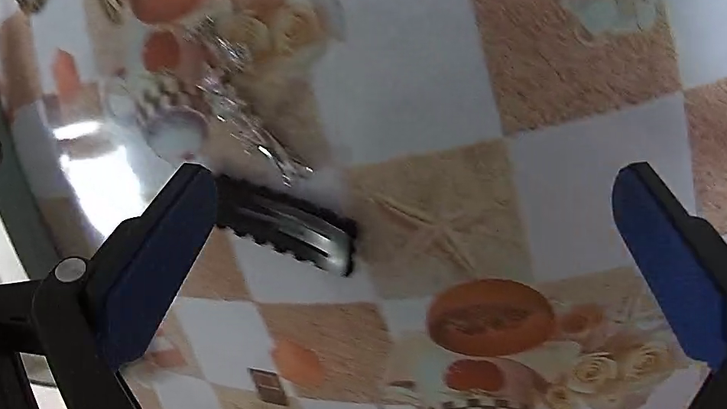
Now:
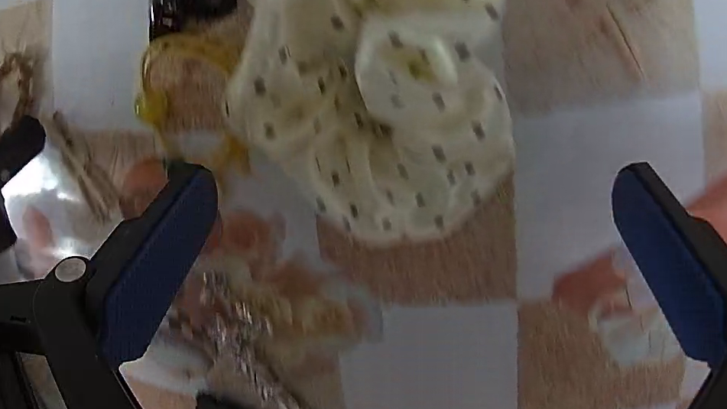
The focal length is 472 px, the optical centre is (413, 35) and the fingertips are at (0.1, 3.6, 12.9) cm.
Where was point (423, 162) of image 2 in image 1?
out of view
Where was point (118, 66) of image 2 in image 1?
out of view
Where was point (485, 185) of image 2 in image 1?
out of view
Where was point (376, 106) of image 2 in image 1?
out of view
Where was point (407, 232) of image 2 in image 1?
out of view
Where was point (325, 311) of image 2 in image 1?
[293, 21]
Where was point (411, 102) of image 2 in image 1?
out of view
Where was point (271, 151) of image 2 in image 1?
out of view
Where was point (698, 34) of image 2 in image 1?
out of view
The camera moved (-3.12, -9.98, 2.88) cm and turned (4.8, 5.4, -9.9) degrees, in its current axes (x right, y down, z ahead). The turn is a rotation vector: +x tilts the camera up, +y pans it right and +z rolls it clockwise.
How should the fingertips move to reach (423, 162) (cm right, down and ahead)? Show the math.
Same point in image 1: out of view, so can't triangulate
Depth by eye ≈ 12.7 cm
Right of the camera = (x − centre x) × depth / focal length = (423 − 413) × 12.7 / 472 = 0.3 cm
Down from the camera = (y − centre y) × depth / focal length = (162 − 35) × 12.7 / 472 = 3.4 cm
Offset = (right, down, depth) − fingertips = (0.3, 3.4, 12.7) − (0.1, 3.6, 12.9) = (0.2, -0.2, -0.2) cm
Between the fingers? yes
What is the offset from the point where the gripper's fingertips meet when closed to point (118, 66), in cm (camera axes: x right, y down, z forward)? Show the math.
Same point in image 1: out of view, so can't triangulate
Depth by eye ≈ 16.7 cm
Right of the camera ≈ -12.2 cm
Down from the camera ≈ 1.3 cm
Offset = (right, down, depth) − fingertips = (-12.2, 1.3, 16.7) − (0.1, 3.6, 12.9) = (-12.3, -2.3, 3.8) cm
Between the fingers? no
